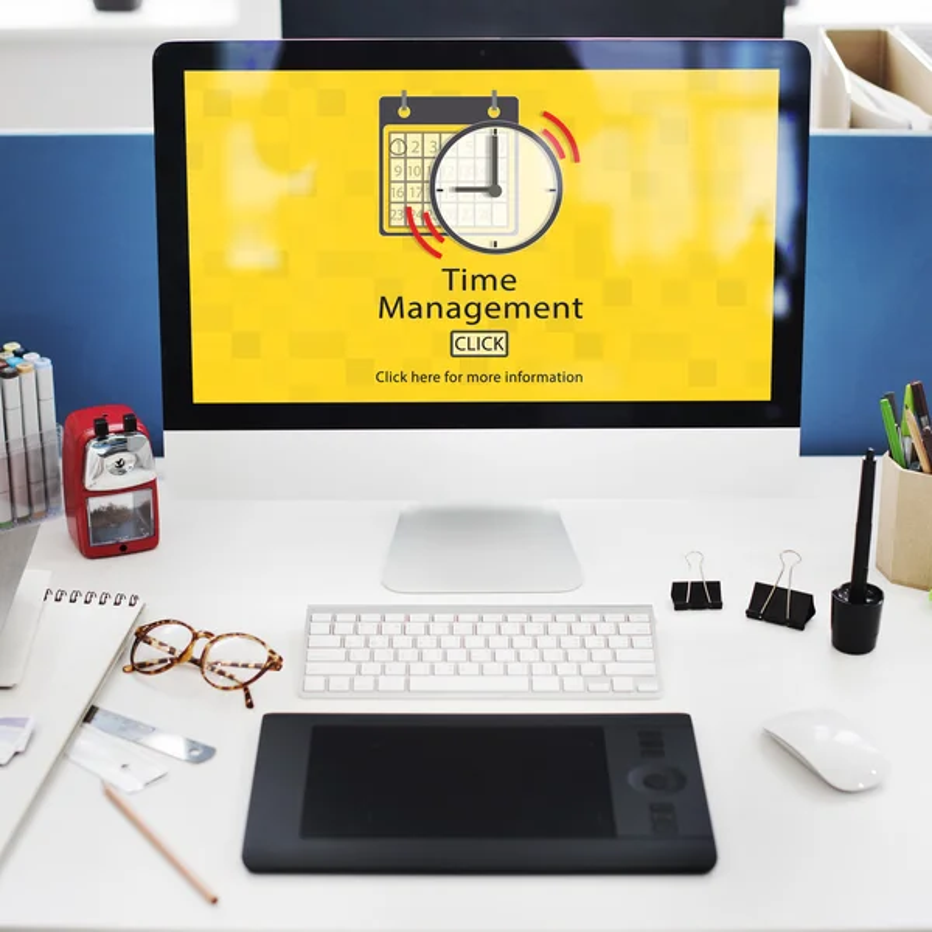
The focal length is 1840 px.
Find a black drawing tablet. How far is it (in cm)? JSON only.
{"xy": [480, 794], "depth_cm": 137.5}
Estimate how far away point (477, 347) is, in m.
1.726
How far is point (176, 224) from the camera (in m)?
1.699
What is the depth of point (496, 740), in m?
1.441
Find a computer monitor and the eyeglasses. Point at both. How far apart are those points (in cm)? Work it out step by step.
Computer monitor: pixel (482, 278), depth ≈ 171.2 cm
Eyeglasses: pixel (212, 660), depth ≈ 157.9 cm
Offset in the image plane ≈ 41.3 cm
Depth offset = 171.2 − 157.9 = 13.3 cm
Distance = √(offset in the image plane² + depth offset²) = √(41.3² + 13.3²) = 43.4 cm
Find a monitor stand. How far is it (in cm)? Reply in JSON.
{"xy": [482, 552], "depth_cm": 176.3}
